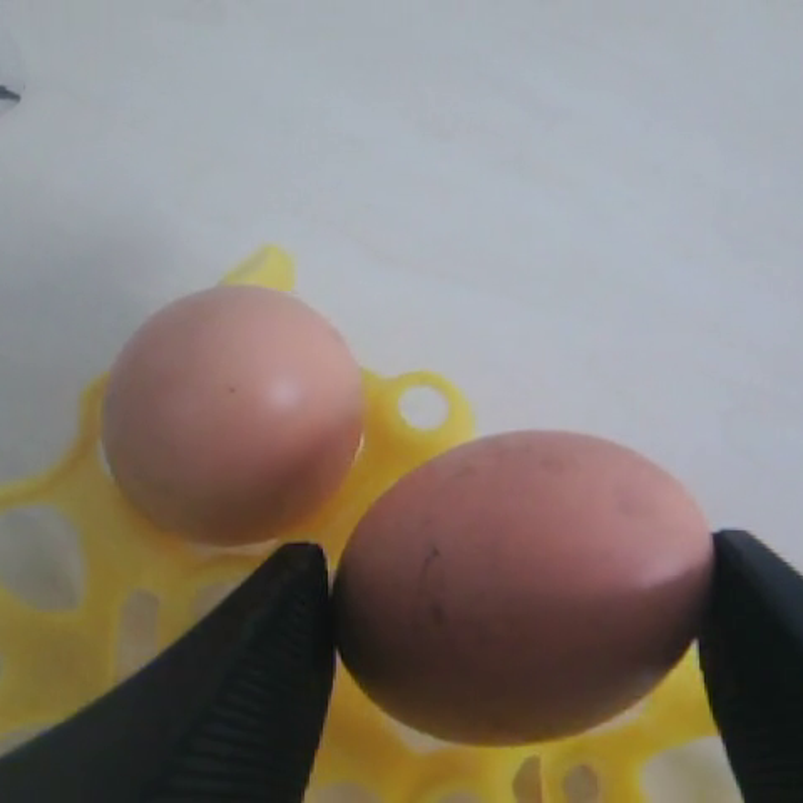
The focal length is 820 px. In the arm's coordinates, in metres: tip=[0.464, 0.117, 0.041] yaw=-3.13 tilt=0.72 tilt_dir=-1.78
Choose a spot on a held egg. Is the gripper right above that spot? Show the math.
Held egg: at (524, 577)
Where the gripper would land: (513, 601)
Error right in the picture ~ -0.004 m
Error up in the picture ~ 0.001 m
Picture right, in the arm's axes = (cos(yaw), sin(yaw)) = (cos(-3.13), sin(-3.13)) = (-1.000, -0.012)
Picture up, in the arm's axes = (-sin(yaw), cos(yaw)) = (0.012, -1.000)
Move = error right * picture right + error up * picture up = -0.004 * (-1.000, -0.012) + 0.001 * (0.012, -1.000) = (0.004, -0.001) m
Goal = tip + move = (0.464, 0.117) + (0.004, -0.001) = (0.468, 0.116) m
Distance to move = sqrt(0.004**2 + (-0.001)**2) = 0.004 m
Lined up (within 0.02 m)? 0.004 < 0.02, so yes
